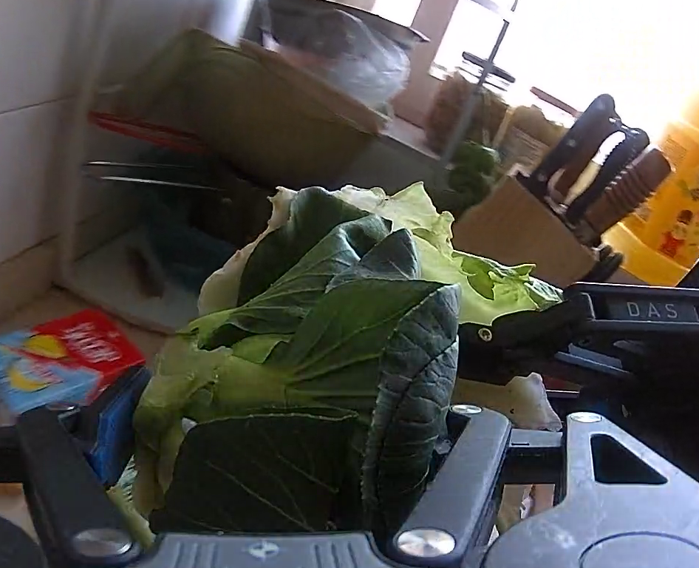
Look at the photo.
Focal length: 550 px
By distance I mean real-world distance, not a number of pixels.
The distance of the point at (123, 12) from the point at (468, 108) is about 12.6in.
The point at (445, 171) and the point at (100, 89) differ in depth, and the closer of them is the point at (100, 89).
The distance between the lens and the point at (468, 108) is 19.7in.
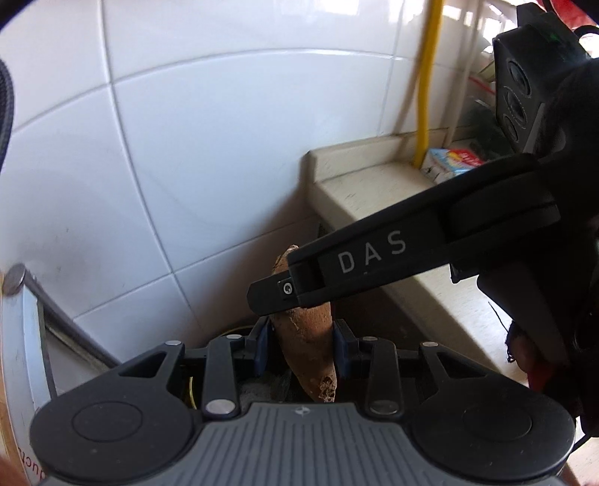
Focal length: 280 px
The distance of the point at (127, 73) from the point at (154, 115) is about 2.0in.
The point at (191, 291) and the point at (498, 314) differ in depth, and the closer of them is the point at (498, 314).
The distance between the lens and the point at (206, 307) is 16.8in.
